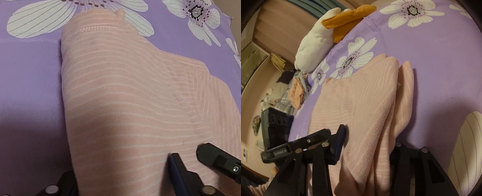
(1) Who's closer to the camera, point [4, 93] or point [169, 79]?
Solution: Point [4, 93].
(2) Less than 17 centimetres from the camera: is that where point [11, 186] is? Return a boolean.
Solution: True
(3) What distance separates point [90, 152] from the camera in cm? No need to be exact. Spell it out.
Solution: Eight centimetres.
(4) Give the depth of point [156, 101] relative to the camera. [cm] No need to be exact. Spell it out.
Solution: Twelve centimetres.
